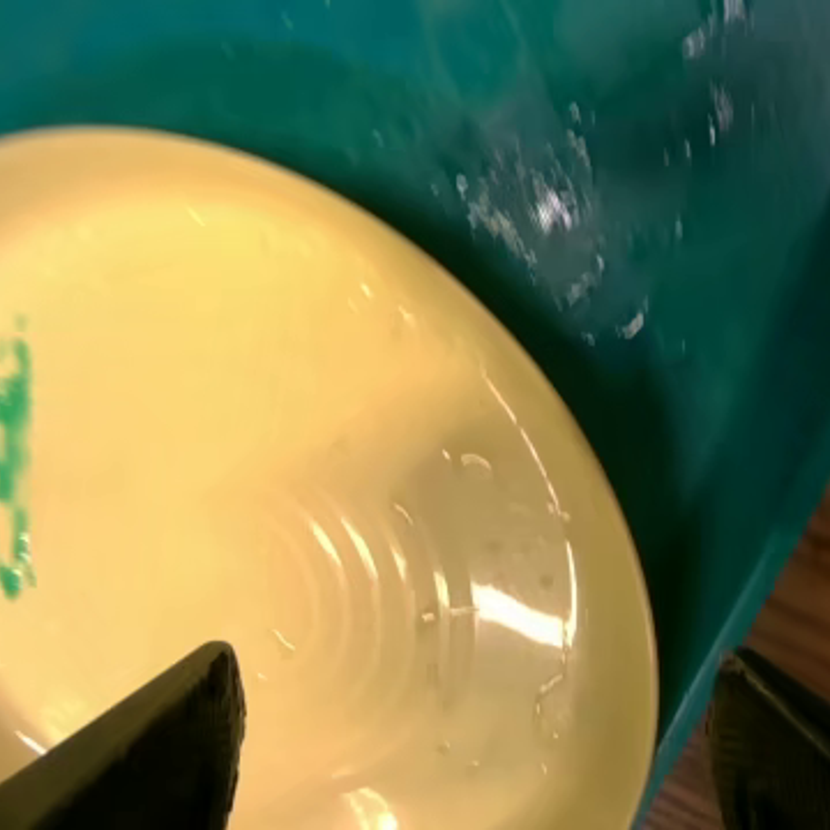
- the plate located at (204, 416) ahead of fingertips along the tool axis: 7.0cm.
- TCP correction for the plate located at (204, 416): Left by 5.7cm, then up by 0.5cm.
